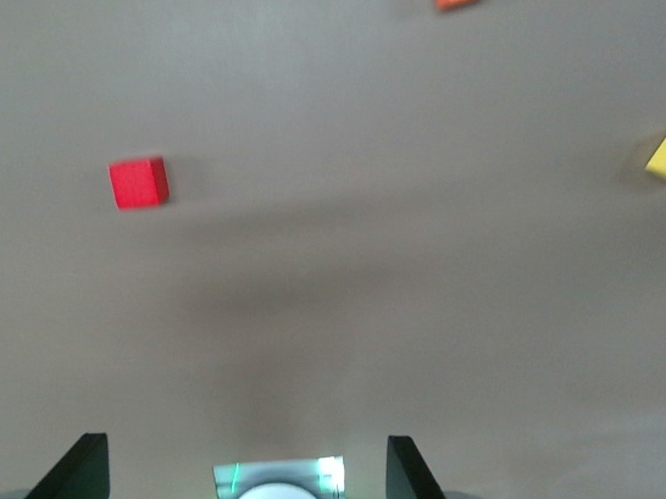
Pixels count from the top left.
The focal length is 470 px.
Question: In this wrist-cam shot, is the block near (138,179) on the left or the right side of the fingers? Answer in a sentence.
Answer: To reach the block near (138,179), the hand has to go left.

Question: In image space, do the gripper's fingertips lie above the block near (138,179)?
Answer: No.

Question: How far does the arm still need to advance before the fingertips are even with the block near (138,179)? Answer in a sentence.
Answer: Ignoring sideways offset, the block near (138,179) is ahead of the fingertips along the gripper's axis by 35.9 cm.

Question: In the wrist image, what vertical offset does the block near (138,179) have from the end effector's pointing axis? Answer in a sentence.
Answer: The gripper's vertical error to the block near (138,179), expressed in its own frame, is 12.6 cm up.

